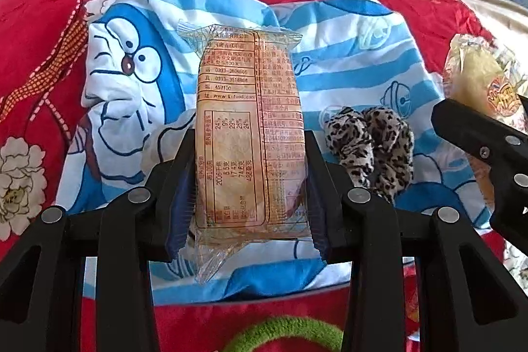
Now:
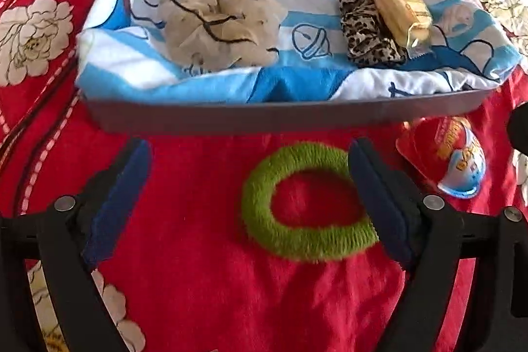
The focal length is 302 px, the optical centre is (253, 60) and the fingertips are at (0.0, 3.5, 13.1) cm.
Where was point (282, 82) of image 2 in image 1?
[252, 285]
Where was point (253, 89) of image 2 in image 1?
[224, 292]
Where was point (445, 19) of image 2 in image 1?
[442, 152]
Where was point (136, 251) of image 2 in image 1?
out of view
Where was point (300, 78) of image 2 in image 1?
[271, 279]
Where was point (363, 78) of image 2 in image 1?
[339, 269]
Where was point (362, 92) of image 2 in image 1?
[338, 278]
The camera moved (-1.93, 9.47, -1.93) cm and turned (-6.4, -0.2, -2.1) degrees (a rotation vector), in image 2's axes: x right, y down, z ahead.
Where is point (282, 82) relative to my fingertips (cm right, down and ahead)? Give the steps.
Same point in image 1: (252, 285)
Lens distortion: too large to triangulate
Depth: about 16.2 cm
Right of the camera = (x - centre x) * depth / focal length = (282 - 253) * 16.2 / 302 = 1.6 cm
Down from the camera = (y - centre y) * depth / focal length = (82 - 60) * 16.2 / 302 = 1.2 cm
Offset = (right, down, depth) - fingertips = (1.6, 1.2, 16.2) - (0.0, 3.5, 13.1) = (1.6, -2.3, 3.1) cm
Between the fingers? no
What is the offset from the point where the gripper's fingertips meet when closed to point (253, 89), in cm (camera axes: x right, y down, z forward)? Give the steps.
Same point in image 1: (224, 292)
Lens distortion: too large to triangulate
Depth: about 15.9 cm
Right of the camera = (x - centre x) * depth / focal length = (253 - 253) * 15.9 / 302 = 0.0 cm
Down from the camera = (y - centre y) * depth / focal length = (89 - 60) * 15.9 / 302 = 1.5 cm
Offset = (right, down, depth) - fingertips = (0.0, 1.5, 15.9) - (0.0, 3.5, 13.1) = (0.0, -2.0, 2.8) cm
Between the fingers? no
